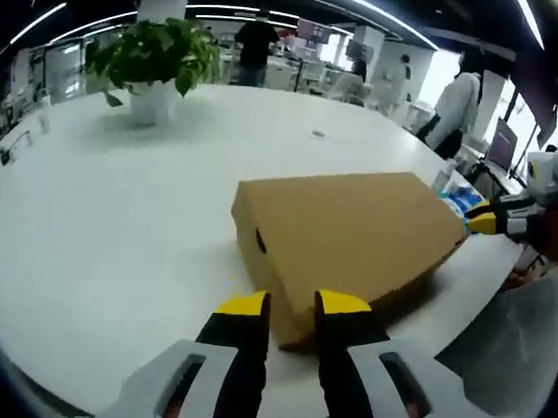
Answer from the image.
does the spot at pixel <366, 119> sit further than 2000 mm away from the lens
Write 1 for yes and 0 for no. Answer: 0
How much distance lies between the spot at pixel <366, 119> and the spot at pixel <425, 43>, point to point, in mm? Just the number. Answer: 5656
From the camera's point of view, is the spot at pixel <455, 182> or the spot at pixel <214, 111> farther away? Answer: spot at pixel <214, 111>
